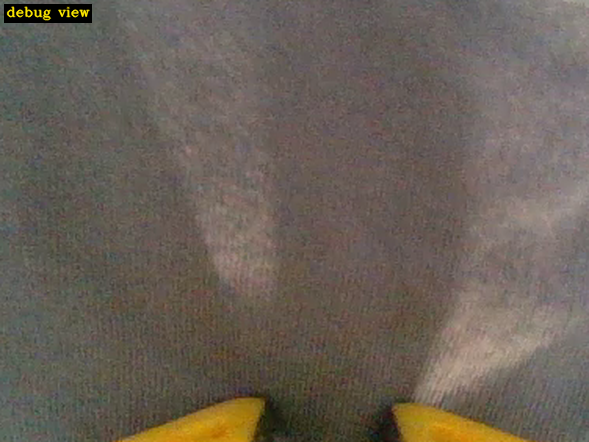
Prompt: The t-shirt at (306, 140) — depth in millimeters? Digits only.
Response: 81

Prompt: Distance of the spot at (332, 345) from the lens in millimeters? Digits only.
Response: 88

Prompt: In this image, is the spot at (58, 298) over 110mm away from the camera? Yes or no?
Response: No

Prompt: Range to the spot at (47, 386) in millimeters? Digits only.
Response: 96

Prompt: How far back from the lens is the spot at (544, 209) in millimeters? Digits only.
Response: 84

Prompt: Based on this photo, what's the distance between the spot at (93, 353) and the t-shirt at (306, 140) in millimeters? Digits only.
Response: 46

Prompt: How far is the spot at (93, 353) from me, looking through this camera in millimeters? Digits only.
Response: 94

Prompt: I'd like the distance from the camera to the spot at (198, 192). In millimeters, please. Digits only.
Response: 84

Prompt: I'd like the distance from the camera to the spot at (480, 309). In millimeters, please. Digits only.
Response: 88

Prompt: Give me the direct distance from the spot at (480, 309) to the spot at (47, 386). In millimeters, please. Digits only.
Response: 66

